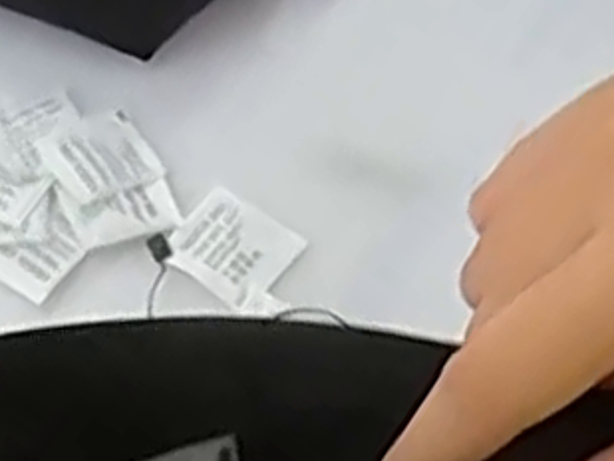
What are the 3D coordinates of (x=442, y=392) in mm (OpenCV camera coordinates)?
(23, 28, 237)

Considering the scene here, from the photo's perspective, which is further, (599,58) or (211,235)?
(599,58)

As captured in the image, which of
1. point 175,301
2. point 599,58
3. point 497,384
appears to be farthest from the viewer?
point 599,58

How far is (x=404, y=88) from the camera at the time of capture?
1.789 ft

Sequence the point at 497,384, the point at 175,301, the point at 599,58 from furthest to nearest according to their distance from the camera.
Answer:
the point at 599,58, the point at 175,301, the point at 497,384

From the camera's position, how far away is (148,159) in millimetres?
519

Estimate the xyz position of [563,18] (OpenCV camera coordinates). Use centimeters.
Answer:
(10.7, -8.9, 56.6)

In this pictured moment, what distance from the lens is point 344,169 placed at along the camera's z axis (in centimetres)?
52.6

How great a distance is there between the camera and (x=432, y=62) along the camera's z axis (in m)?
0.55

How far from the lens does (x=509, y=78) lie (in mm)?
552

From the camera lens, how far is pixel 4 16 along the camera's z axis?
0.55 metres

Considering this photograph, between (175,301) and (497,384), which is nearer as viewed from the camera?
(497,384)

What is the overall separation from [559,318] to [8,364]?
0.348ft

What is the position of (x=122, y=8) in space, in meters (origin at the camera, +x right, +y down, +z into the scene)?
(-0.076, -0.091, 0.532)

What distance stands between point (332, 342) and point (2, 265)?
0.828 ft

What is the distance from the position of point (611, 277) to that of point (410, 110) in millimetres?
321

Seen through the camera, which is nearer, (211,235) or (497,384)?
(497,384)

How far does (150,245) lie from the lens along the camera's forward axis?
1.651ft

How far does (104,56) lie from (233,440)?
28.8 centimetres

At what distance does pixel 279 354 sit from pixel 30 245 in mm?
245

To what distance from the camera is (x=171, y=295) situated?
49.4 cm

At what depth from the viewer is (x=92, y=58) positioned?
54.2cm

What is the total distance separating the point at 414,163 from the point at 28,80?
16.1cm
